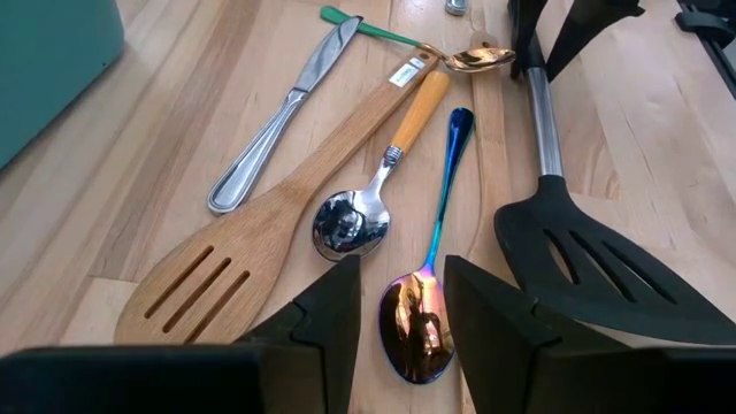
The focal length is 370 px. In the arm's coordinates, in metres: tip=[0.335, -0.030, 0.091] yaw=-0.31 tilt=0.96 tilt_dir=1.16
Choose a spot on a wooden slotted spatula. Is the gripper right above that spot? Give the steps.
Wooden slotted spatula: pixel (198, 299)
Where the gripper would land: (365, 353)
Gap right in the picture ≈ -0.083 m
Gap up in the picture ≈ 0.020 m
Picture right, in the arm's axes = (cos(yaw), sin(yaw)) = (cos(-0.31), sin(-0.31)) = (0.952, -0.305)
Picture up, in the arm's axes = (-sin(yaw), cos(yaw)) = (0.305, 0.952)
Move = gap right × picture right + gap up × picture up = -0.083 × (0.952, -0.305) + 0.020 × (0.305, 0.952) = (-0.073, 0.044) m
Goal = tip + move = (0.335, -0.030) + (-0.073, 0.044) = (0.262, 0.014) m
Length of the move = √((-0.073)² + 0.044²) = 0.085 m
Lined up (within 0.02 m)? 0.085 ≥ 0.02, so no
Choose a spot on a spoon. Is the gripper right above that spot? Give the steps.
Spoon: pixel (412, 315)
Where the gripper would land: (365, 353)
Gap right in the picture ≈ 0.021 m
Gap up in the picture ≈ 0.014 m
Picture right, in the arm's axes = (cos(yaw), sin(yaw)) = (cos(-0.31), sin(-0.31)) = (0.952, -0.305)
Picture up, in the arm's axes = (-sin(yaw), cos(yaw)) = (0.305, 0.952)
Move = gap right × picture right + gap up × picture up = 0.021 × (0.952, -0.305) + 0.014 × (0.305, 0.952) = (0.024, 0.007) m
Goal = tip + move = (0.335, -0.030) + (0.024, 0.007) = (0.359, -0.023) m
Length of the move = √(0.024² + 0.007²) = 0.025 m
Lined up (within 0.02 m)? 0.025 ≥ 0.02, so no
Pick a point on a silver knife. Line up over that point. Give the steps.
Silver knife: pixel (236, 183)
Where the gripper would land: (365, 353)
Gap right in the picture ≈ -0.080 m
Gap up in the picture ≈ 0.092 m
Picture right, in the arm's axes = (cos(yaw), sin(yaw)) = (cos(-0.31), sin(-0.31)) = (0.952, -0.305)
Picture up, in the arm's axes = (-sin(yaw), cos(yaw)) = (0.305, 0.952)
Move = gap right × picture right + gap up × picture up = -0.080 × (0.952, -0.305) + 0.092 × (0.305, 0.952) = (-0.048, 0.112) m
Goal = tip + move = (0.335, -0.030) + (-0.048, 0.112) = (0.287, 0.082) m
Length of the move = √((-0.048)² + 0.112²) = 0.122 m
Lined up before moving (within 0.02 m)? 0.122 ≥ 0.02, so no
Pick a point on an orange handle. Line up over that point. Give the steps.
Orange handle: pixel (432, 87)
Where the gripper would land: (365, 353)
Gap right in the picture ≈ 0.047 m
Gap up in the picture ≈ 0.191 m
Picture right, in the arm's axes = (cos(yaw), sin(yaw)) = (cos(-0.31), sin(-0.31)) = (0.952, -0.305)
Picture up, in the arm's axes = (-sin(yaw), cos(yaw)) = (0.305, 0.952)
Move = gap right × picture right + gap up × picture up = 0.047 × (0.952, -0.305) + 0.191 × (0.305, 0.952) = (0.103, 0.167) m
Goal = tip + move = (0.335, -0.030) + (0.103, 0.167) = (0.438, 0.137) m
Length of the move = √(0.103² + 0.167²) = 0.196 m
Lined up before moving (within 0.02 m)? 0.196 ≥ 0.02, so no
